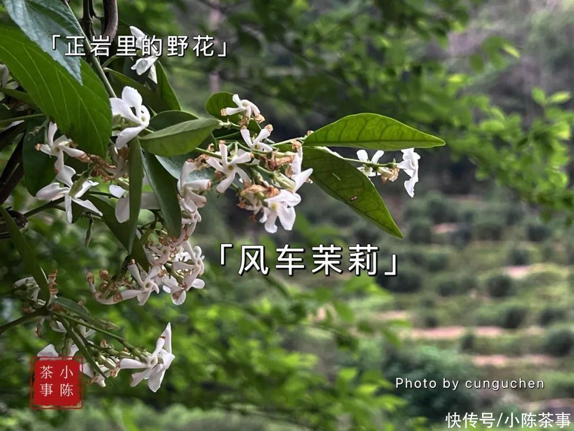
the green leaf at (371, 134) overall length (cm)	6.2
depth at the green leaf at (371, 134) (cm)	44.0
